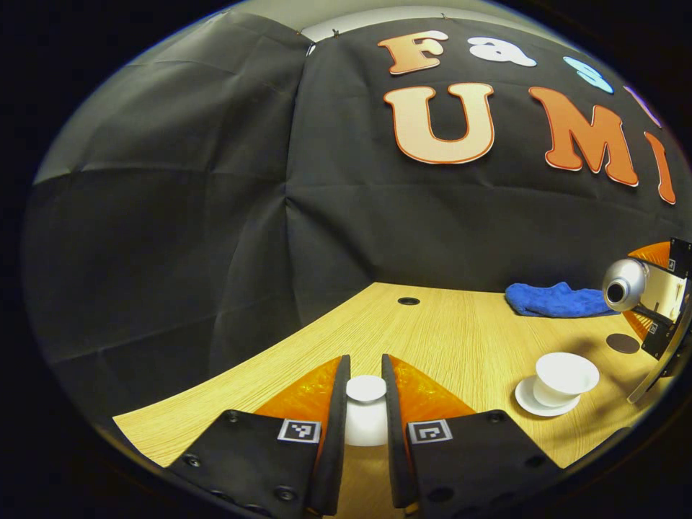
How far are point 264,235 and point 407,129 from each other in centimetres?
54.0

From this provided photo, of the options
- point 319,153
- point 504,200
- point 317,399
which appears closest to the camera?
point 317,399

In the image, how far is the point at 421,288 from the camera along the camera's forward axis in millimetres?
660

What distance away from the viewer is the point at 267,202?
614 millimetres

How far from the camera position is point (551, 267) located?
45.7 centimetres

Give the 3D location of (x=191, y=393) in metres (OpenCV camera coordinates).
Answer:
(-0.179, 0.168, 0.174)

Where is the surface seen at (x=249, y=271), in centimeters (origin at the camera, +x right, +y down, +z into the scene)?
(-25.2, 3.4, 56.7)

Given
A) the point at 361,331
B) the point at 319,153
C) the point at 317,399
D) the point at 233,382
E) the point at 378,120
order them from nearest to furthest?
the point at 317,399 → the point at 233,382 → the point at 361,331 → the point at 378,120 → the point at 319,153

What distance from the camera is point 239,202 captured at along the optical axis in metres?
0.525

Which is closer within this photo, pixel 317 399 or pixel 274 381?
pixel 317 399

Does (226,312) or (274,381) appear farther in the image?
(226,312)

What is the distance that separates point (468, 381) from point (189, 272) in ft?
1.780

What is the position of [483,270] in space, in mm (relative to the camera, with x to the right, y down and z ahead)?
(389, 34, 573)

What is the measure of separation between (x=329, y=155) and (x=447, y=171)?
0.361 metres

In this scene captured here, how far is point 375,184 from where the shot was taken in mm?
645

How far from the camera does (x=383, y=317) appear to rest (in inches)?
18.12

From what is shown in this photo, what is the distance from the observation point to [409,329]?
39.9cm

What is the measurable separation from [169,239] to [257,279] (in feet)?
0.912

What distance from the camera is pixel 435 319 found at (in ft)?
1.441

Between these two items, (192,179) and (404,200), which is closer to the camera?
(192,179)

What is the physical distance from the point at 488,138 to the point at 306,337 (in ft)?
2.267

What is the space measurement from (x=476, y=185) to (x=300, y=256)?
0.576 m

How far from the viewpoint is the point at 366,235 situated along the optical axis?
69.2 centimetres
